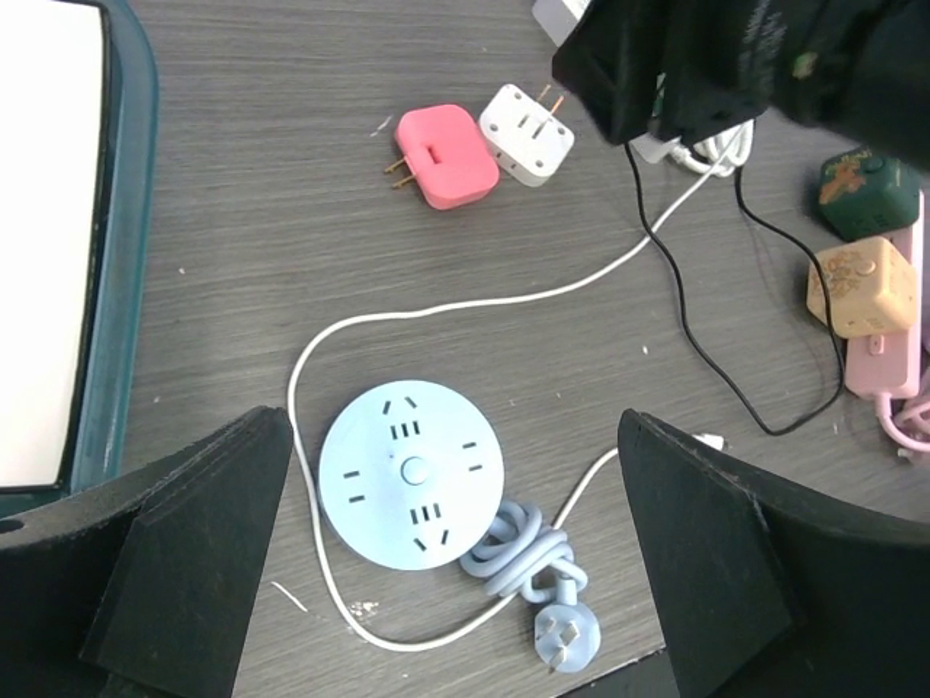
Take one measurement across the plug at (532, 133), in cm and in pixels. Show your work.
Actual size: about 6.4 cm
Edge pixels: (490, 103), (564, 157)
Size in pixels = sqrt((564 - 490)^2 + (157 - 103)^2) = 92 px
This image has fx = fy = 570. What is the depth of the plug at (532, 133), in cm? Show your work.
Depth = focal length * actual size / size in pixels = 570 * 6.4 / 92 = 39.7 cm
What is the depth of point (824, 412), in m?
0.456
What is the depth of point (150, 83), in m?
0.250
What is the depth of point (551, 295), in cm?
39.4
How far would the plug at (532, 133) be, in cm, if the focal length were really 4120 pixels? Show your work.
Depth = focal length * actual size / size in pixels = 4120 * 6.4 / 92 = 286.6 cm
